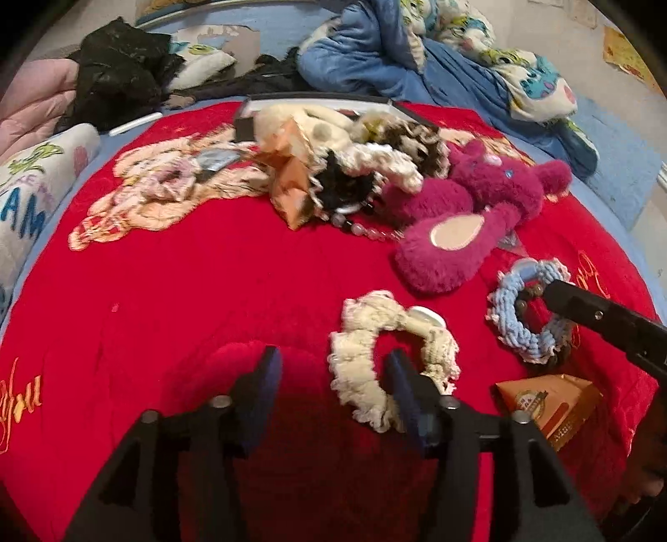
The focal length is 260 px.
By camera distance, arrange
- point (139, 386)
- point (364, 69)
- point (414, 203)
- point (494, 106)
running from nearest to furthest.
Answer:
point (139, 386), point (414, 203), point (364, 69), point (494, 106)

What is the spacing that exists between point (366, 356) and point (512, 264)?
0.155 m

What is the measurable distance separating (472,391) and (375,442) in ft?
0.188

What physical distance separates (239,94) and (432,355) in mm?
911

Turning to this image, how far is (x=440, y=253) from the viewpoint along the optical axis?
0.434ft

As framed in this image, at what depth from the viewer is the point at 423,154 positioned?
0.651 feet

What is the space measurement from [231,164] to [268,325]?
7.81 inches

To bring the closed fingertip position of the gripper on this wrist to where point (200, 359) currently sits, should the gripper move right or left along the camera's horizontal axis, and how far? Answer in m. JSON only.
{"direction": "left", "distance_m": 0.065}

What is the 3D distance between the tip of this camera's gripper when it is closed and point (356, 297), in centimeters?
3.3

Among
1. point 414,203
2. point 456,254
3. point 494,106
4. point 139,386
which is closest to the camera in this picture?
point 139,386

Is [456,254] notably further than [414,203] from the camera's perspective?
No

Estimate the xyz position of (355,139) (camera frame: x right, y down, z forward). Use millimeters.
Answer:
(20, -143, 219)

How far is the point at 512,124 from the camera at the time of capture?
63.6 centimetres

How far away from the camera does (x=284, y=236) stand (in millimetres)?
167

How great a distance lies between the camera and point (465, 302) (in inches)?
5.72

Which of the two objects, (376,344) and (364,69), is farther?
(364,69)

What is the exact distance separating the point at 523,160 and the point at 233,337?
0.644 m

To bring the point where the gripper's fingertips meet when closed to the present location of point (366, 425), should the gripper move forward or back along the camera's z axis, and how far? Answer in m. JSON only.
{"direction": "back", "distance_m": 0.031}

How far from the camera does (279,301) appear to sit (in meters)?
0.135

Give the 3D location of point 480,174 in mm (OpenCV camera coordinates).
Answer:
(124, -95, 176)

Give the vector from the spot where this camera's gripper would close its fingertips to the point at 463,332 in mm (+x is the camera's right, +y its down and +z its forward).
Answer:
(74, -9, 2)

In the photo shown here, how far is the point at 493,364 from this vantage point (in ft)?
0.394

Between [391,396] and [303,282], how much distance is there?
0.255ft

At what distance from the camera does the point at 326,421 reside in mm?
99

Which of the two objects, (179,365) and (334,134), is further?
(334,134)

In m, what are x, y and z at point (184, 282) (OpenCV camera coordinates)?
(-0.090, -0.002, 0.134)

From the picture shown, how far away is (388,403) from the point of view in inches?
3.97
